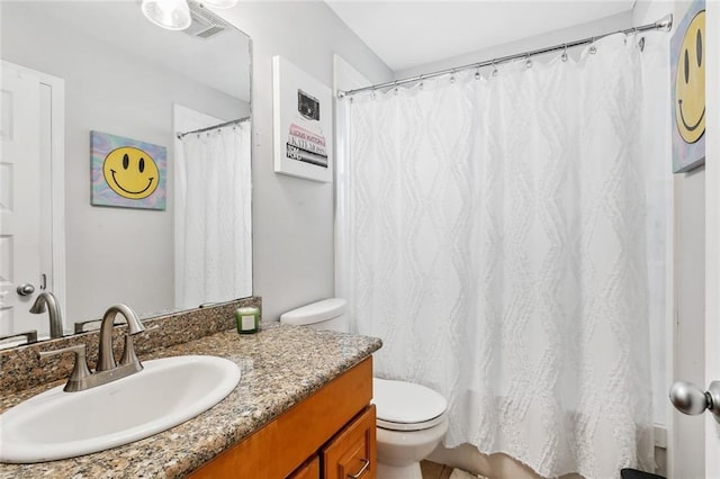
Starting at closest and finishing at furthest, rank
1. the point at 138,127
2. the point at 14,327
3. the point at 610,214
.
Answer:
1. the point at 14,327
2. the point at 138,127
3. the point at 610,214

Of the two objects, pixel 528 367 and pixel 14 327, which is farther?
pixel 528 367

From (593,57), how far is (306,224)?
144 centimetres

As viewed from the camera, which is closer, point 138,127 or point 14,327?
point 14,327

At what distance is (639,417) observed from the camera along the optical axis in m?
1.41

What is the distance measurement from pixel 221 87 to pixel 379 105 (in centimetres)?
84

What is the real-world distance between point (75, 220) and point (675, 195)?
2.02 m

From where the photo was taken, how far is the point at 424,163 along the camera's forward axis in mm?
1756

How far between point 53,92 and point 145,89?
25 centimetres

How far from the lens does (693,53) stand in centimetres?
110

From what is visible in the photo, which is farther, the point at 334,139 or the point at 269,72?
the point at 334,139

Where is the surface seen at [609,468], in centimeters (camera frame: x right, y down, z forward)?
(100, 92, 139)

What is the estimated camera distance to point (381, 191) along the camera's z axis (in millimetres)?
1858

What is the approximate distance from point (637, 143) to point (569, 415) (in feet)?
3.80

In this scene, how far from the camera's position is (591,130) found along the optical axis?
142 cm

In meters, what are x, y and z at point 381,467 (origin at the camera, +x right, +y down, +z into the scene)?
(0.09, 0.97, 1.49)

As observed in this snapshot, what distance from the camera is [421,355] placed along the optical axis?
70.1 inches

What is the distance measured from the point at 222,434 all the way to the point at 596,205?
1.51 m

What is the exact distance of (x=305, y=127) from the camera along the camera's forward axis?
5.60 feet

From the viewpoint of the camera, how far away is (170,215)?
3.75 ft

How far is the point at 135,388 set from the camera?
833mm

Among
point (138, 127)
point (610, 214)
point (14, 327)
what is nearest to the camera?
point (14, 327)

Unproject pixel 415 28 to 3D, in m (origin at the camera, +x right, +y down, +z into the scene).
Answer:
(0.34, -1.29, 2.13)
